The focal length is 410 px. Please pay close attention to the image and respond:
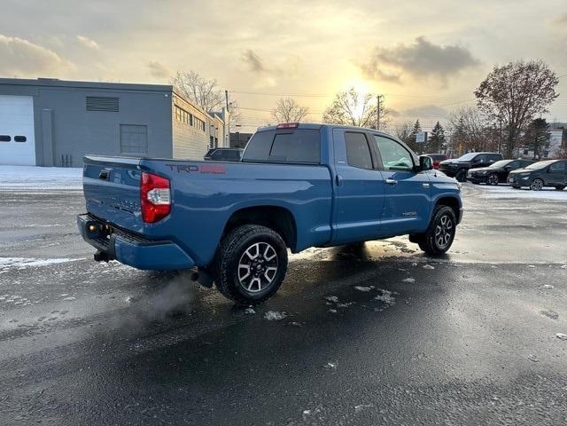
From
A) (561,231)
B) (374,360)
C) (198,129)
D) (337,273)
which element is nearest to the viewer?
(374,360)

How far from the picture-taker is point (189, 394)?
2.79 m

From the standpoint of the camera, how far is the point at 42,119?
94.5 feet

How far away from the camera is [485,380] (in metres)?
3.07

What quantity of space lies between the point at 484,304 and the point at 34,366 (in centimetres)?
442

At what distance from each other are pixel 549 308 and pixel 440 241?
239cm

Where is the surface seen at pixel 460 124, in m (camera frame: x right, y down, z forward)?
(27.43, -13.68, 63.66)

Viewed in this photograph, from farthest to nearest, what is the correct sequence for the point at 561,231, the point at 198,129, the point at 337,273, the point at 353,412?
the point at 198,129 > the point at 561,231 > the point at 337,273 > the point at 353,412

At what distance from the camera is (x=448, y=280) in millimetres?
5539

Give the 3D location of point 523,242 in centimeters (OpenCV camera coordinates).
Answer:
(483, 60, 827)

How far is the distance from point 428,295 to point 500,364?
1.59 metres

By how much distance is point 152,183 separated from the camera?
353 cm

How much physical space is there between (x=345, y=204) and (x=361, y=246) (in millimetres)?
2584

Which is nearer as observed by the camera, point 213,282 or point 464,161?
point 213,282

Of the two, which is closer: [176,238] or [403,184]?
[176,238]

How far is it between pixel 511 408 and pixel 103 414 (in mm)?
2646

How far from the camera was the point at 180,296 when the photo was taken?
4641 millimetres

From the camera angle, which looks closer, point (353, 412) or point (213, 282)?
point (353, 412)

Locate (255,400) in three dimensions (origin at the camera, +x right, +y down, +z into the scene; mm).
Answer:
(-187, 1253, 2742)

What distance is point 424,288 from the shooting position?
16.8ft

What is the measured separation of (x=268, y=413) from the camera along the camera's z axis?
2615mm

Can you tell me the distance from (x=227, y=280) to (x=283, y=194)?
1.08 m

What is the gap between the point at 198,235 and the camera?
3834 mm
